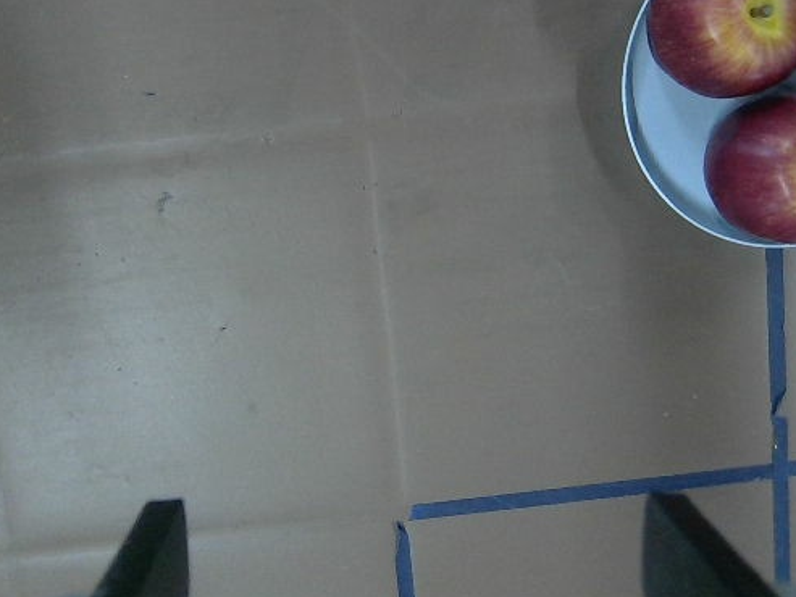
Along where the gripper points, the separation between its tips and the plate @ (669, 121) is 0.273 meters.
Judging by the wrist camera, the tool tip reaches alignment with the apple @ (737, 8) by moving up.
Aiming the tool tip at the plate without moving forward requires 0.162 meters right and 0.100 meters up.
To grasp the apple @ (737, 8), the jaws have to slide right.
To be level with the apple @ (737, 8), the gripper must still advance 0.209 meters.
